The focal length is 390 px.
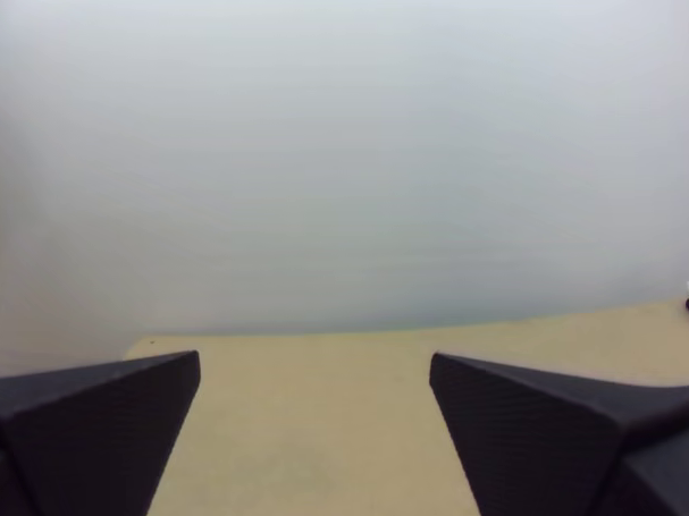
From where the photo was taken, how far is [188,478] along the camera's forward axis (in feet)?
0.76

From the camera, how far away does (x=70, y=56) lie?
0.46m

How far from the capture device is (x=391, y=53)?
0.54 metres

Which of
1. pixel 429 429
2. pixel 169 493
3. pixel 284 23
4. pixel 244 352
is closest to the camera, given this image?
pixel 169 493

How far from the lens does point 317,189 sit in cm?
56.6

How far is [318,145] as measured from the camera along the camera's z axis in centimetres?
55.3

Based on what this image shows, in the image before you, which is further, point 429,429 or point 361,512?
point 429,429

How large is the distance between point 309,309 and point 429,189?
0.858ft

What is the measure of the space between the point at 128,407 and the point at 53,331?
66.4 cm

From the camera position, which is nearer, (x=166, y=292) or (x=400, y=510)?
(x=400, y=510)

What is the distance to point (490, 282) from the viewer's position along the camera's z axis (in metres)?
0.64

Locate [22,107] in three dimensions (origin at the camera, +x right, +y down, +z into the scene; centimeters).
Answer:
(-53.7, -26.2, 45.7)

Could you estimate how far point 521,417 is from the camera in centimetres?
6.7

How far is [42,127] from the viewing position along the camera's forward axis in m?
0.47

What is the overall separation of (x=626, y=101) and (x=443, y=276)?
56.9 cm

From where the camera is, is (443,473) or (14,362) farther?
(14,362)

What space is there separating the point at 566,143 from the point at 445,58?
10.86 inches

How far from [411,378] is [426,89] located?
0.42 metres

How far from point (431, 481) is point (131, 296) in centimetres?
51.3

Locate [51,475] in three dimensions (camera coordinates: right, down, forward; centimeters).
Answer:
(-4.5, 3.4, 4.1)

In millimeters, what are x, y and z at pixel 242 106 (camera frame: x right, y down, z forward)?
(-145, -222, 525)

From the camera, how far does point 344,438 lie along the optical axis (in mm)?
294

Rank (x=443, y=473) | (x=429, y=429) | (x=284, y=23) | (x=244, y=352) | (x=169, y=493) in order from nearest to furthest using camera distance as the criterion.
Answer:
(x=169, y=493), (x=443, y=473), (x=429, y=429), (x=244, y=352), (x=284, y=23)
